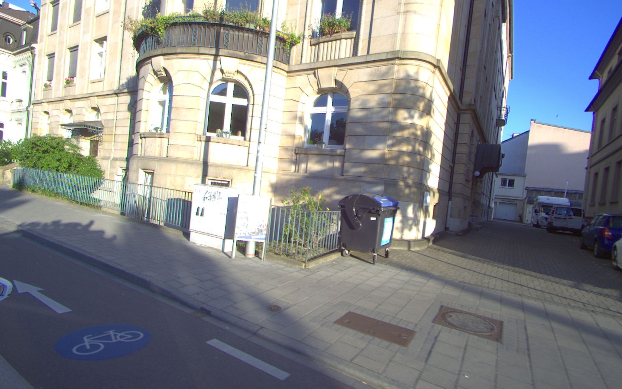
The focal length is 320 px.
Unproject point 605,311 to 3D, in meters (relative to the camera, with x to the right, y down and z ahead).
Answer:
(4.88, 1.73, 5.32)

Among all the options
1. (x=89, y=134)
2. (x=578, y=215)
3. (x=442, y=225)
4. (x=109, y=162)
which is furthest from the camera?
(x=578, y=215)

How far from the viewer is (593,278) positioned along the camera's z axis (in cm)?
776

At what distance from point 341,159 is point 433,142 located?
9.87 feet

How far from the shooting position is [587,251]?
40.7 feet

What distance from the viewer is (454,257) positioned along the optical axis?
28.7 ft

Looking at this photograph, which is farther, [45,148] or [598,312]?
[45,148]

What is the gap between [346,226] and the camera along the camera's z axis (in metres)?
7.22

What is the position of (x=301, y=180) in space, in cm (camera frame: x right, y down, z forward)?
(-35, -74, 1068)

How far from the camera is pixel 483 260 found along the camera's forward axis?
8.69 metres

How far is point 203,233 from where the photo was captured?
283 inches

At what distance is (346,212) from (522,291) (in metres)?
3.68

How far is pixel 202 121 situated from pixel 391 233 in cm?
718

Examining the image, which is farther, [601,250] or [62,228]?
[601,250]

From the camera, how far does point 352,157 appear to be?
9.81 metres

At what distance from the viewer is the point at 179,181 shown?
10.6 metres

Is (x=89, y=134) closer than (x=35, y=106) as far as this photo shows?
Yes

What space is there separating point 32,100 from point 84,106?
8499 millimetres

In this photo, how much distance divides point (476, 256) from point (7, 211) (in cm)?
1378

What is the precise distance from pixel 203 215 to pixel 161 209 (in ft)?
7.83

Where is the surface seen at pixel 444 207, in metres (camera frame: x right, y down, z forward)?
(5.15, 0.17, 12.48)

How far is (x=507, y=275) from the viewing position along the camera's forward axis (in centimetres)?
726

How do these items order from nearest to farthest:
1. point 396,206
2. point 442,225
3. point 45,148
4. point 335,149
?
point 396,206 → point 335,149 → point 442,225 → point 45,148
